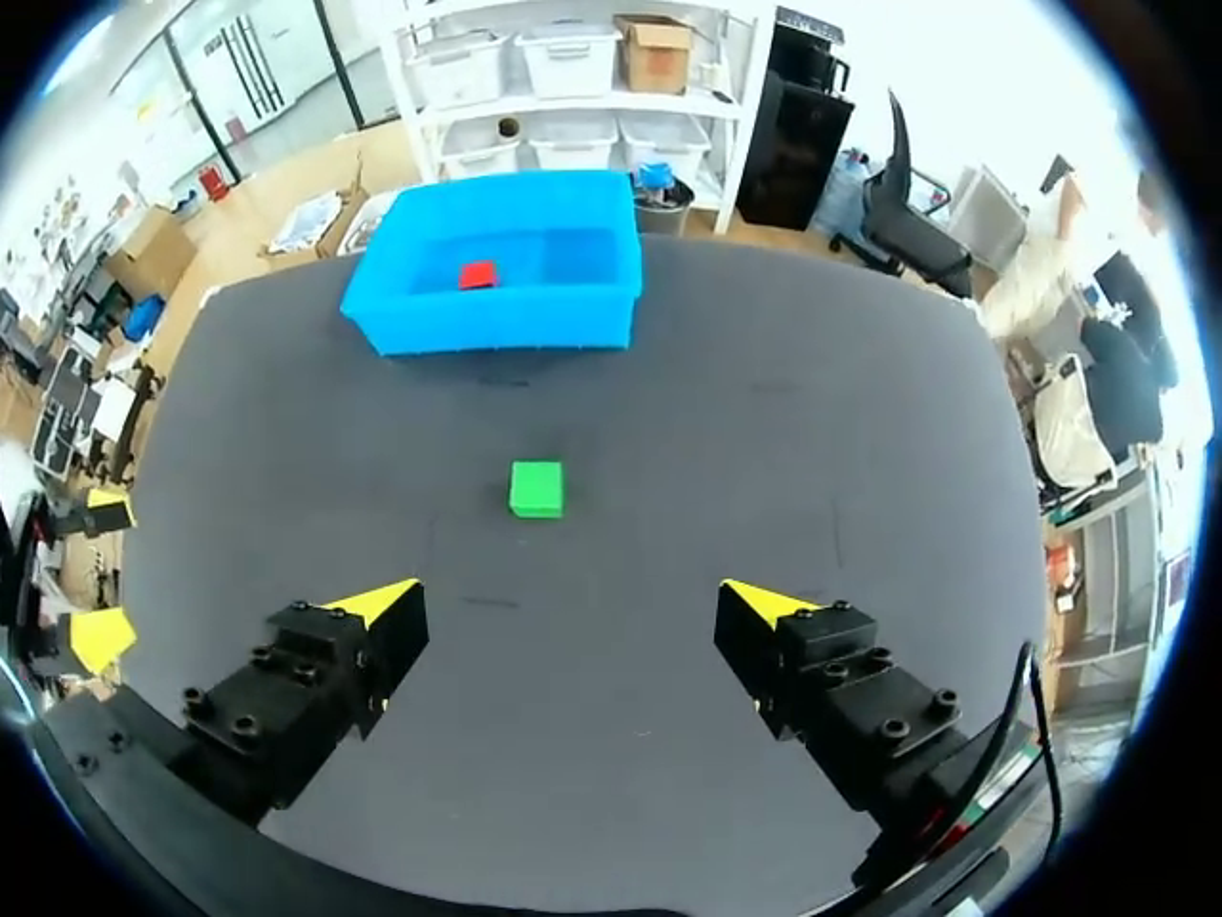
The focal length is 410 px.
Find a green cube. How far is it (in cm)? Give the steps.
Location: (537, 488)
Edge pixels: (508, 490), (564, 490)
Size in the image = 564 - 508 = 56 px
Real size: about 3.4 cm
Depth = focal length * real size / size in the image = 410 * 3.4 / 56 = 24.9 cm
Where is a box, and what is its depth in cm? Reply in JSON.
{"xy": [497, 323], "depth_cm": 28.1}
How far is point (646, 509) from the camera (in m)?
0.263
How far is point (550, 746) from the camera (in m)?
0.203
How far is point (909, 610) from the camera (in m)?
0.220
